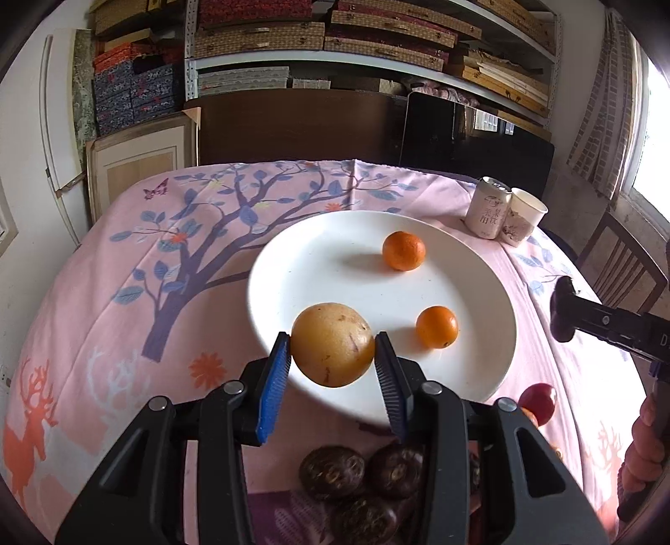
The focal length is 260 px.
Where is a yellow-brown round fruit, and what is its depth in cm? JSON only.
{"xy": [331, 339], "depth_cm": 11.1}
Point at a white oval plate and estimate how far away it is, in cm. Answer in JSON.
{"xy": [326, 258], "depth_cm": 28.1}
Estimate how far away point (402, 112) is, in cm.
91.9
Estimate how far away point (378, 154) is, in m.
1.033
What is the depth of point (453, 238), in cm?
29.2
